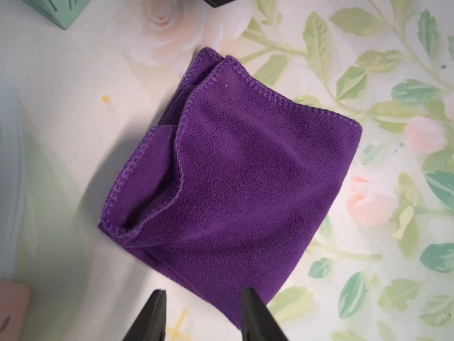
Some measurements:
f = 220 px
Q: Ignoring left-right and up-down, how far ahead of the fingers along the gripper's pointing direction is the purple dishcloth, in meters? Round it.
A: 0.07m
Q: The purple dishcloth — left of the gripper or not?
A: no
